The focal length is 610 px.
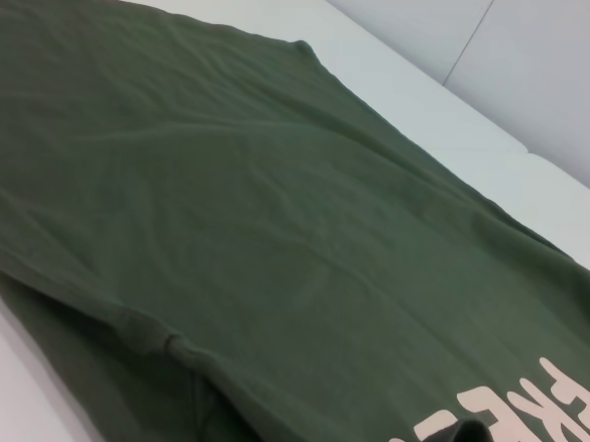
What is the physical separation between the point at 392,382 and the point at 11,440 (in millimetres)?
168

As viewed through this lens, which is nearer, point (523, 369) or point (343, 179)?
point (523, 369)

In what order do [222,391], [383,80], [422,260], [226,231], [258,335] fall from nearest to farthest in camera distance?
[222,391], [258,335], [226,231], [422,260], [383,80]

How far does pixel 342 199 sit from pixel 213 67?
0.192 meters

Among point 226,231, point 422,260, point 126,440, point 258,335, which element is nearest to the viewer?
point 126,440

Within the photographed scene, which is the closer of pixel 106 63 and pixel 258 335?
pixel 258 335

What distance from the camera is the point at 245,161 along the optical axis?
1.365ft

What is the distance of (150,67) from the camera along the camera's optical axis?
480 millimetres

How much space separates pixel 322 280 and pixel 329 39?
578 mm

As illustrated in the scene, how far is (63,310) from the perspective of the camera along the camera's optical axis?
24.2cm

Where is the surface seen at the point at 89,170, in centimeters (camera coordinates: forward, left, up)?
(32.9, 11.0, 2.7)

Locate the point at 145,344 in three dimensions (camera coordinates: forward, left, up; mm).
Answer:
(241, 59, -49)

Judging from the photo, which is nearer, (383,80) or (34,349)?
(34,349)

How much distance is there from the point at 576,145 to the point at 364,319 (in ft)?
2.094

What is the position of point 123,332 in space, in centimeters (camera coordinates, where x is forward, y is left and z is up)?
(24.2, 6.7, -4.4)

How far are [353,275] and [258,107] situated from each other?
0.210m

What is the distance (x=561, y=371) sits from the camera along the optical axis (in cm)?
36.9

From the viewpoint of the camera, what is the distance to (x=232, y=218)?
35.1cm

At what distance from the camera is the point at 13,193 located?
0.287 meters

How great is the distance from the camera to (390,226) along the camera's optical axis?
0.430m

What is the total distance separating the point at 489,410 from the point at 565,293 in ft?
0.572

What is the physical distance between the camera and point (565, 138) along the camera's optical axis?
84.9 cm

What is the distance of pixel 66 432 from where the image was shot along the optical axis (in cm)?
20.2
